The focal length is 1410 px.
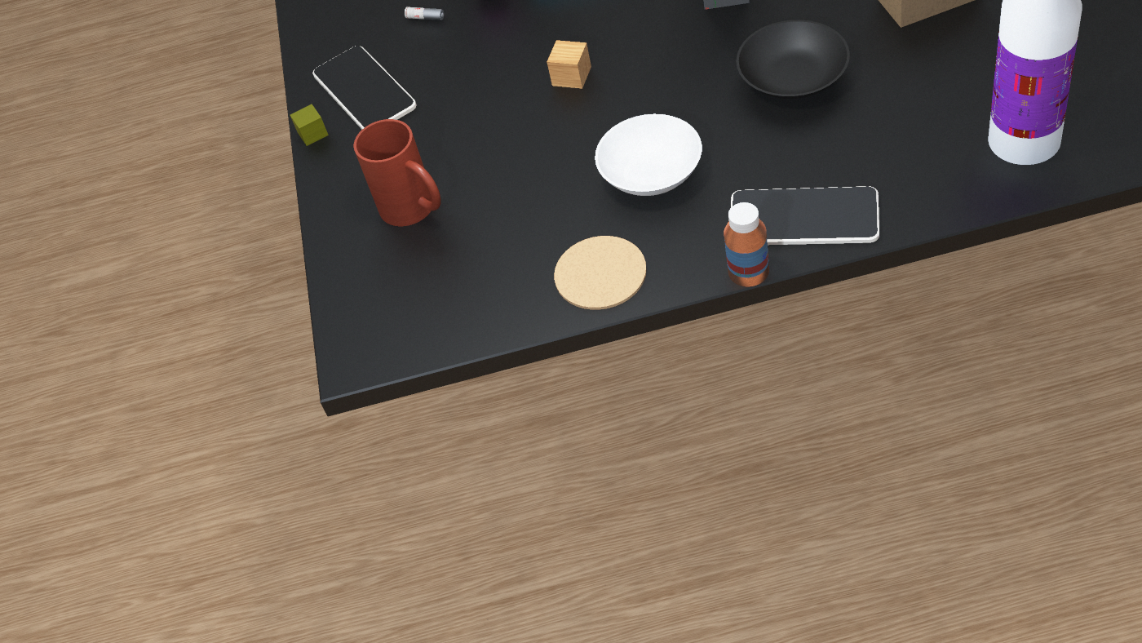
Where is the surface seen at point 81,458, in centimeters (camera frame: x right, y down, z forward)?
(-81.3, 22.8, 234.3)

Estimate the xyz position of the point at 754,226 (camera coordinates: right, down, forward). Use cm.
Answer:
(18.5, -9.6, 141.9)

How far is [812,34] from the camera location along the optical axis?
65.78 inches

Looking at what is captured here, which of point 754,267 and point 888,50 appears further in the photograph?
point 888,50

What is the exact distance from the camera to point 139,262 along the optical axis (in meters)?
2.60

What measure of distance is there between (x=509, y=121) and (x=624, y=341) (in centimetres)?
70.0

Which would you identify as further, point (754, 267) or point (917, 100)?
point (917, 100)

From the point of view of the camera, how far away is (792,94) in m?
1.64

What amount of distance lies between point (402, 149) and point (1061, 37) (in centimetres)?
71.1

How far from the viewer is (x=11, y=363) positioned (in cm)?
250.0

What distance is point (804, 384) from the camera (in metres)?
2.21

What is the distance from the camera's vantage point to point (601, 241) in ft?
5.06

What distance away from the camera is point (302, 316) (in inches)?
96.82

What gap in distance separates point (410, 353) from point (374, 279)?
11.9cm

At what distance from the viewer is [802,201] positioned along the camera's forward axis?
1.53m

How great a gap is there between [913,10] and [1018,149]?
25.5cm

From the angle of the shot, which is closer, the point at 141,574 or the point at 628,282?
the point at 628,282
